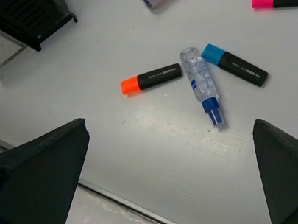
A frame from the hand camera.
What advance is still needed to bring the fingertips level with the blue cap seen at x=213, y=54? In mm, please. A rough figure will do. 244mm.
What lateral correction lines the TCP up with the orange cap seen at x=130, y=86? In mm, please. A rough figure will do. Left by 79mm.
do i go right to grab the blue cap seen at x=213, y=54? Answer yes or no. Yes.
